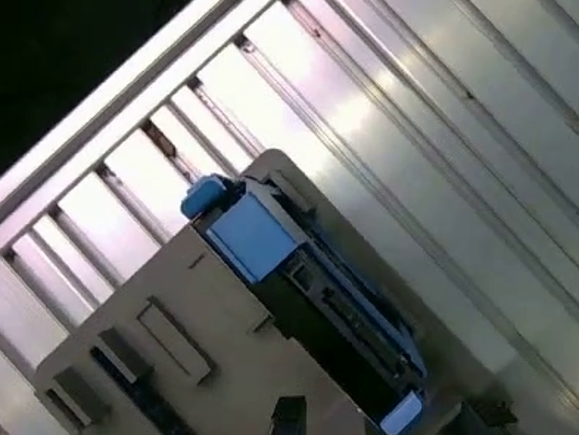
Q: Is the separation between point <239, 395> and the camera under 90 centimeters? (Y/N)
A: Y
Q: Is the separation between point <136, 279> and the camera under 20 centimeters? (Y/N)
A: N
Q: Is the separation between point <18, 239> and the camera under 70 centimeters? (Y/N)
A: Y
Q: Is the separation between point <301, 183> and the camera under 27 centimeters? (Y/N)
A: N
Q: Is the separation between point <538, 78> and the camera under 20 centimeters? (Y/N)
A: N
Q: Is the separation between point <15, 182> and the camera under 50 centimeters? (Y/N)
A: Y
